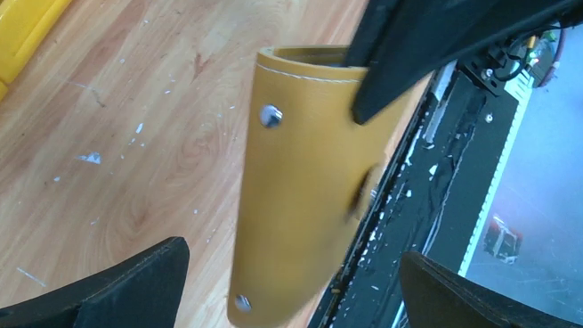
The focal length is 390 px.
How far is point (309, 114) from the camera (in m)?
0.107
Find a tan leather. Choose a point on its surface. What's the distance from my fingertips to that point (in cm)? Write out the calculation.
Where the fingertips would meet: at (286, 253), depth ≈ 14.9 cm
Tan leather: at (313, 157), depth ≈ 11.5 cm
Forward = object depth - fingertip depth = 11.5 - 14.9 = -3.4 cm
Right of the fingertips ≈ 0.8 cm
Down from the fingertips ≈ -3.3 cm
Straight-line distance = sqrt(forward^2 + right^2 + down^2) = sqrt((-3.4)^2 + 0.8^2 + (-3.3)^2) = 4.8 cm
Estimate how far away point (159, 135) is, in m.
0.307
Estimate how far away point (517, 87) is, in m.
0.482
